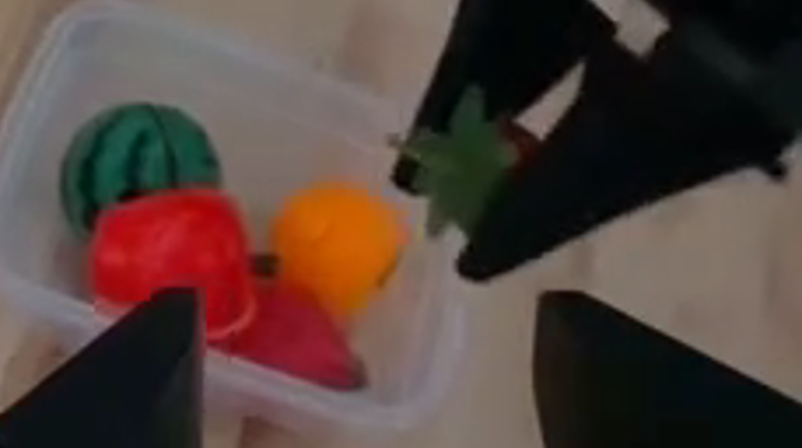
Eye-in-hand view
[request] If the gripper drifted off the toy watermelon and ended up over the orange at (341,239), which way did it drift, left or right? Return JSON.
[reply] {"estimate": "right"}
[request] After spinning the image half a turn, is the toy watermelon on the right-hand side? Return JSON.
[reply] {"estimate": "yes"}
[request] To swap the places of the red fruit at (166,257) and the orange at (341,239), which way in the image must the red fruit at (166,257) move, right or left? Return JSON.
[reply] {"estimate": "right"}
